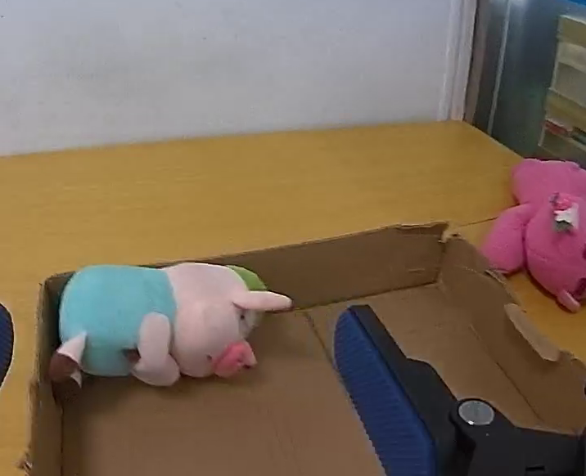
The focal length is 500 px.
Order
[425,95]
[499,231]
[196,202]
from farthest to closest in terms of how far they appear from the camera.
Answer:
[425,95], [196,202], [499,231]

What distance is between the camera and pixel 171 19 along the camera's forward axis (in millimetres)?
799

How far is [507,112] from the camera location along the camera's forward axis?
1.093 meters

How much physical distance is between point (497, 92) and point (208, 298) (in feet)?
3.184

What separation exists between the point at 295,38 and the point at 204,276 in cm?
63.0

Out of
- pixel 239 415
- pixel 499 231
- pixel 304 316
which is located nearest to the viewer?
pixel 239 415

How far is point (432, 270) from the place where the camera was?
59.4 cm

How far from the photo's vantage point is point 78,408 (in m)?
0.396

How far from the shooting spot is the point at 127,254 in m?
0.605

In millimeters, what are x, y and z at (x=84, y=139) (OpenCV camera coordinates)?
(-382, -179, 859)

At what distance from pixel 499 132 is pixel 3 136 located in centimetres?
108.5

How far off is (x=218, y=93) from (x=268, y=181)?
0.230 m

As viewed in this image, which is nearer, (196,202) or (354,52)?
(196,202)

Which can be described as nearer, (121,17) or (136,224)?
(136,224)

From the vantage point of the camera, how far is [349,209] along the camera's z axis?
0.746m

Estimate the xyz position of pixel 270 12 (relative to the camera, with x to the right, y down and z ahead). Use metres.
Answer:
(-0.029, -0.408, 0.857)

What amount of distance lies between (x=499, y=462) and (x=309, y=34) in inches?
36.89

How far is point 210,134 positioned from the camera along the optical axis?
94.7cm

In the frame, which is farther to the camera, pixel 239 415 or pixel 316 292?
pixel 316 292

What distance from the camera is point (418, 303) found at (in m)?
0.571

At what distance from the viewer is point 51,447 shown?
0.326 metres

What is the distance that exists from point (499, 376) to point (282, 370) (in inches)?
8.89

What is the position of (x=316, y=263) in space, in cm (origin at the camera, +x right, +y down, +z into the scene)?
(2.5, 2.7, 53.2)
